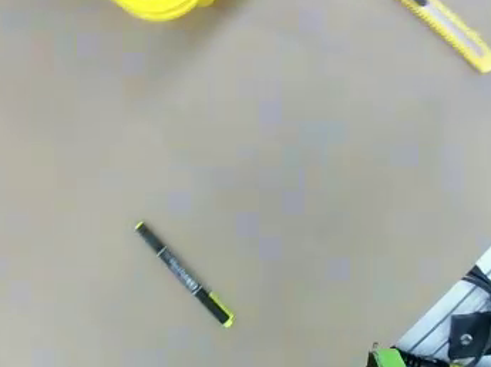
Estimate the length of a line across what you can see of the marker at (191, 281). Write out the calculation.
Physical span ≈ 13.4 cm
Endpoints: (136, 226), (232, 323)
Span in pixels = √((232 - 136)² + (323 - 226)²) = 136 px
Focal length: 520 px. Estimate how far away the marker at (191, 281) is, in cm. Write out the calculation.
Distance = focal length × physical span / span in pixels = 520 × 13.4 / 136 = 51.2 cm
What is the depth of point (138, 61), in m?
0.47
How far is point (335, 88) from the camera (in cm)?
44.3
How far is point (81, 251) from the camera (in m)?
0.52
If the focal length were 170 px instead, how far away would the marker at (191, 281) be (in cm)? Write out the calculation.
Distance = focal length × physical span / span in pixels = 170 × 13.4 / 136 = 16.8 cm
